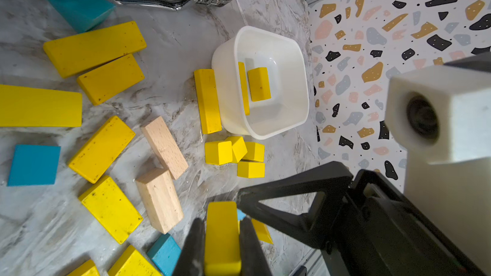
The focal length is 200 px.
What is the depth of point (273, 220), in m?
0.149
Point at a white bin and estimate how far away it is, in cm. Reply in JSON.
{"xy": [257, 48], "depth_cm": 40.6}
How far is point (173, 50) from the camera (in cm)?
28.2
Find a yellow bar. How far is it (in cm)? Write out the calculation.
Location: (14, 105)
Endpoints: (31, 126), (32, 88)
Apparent size = sqrt((32 - 31)^2 + (126 - 88)^2) = 38 px
True size: about 2.9 cm
Distance from the camera = focal length * true size / apparent size = 200 * 2.9 / 38 = 15.3 cm
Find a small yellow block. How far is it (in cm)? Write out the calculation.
Location: (104, 199)
Endpoints: (92, 185), (133, 230)
Apparent size = sqrt((133 - 92)^2 + (230 - 185)^2) = 61 px
True size: about 6.2 cm
Distance from the camera = focal length * true size / apparent size = 200 * 6.2 / 61 = 20.3 cm
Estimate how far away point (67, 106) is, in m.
0.180
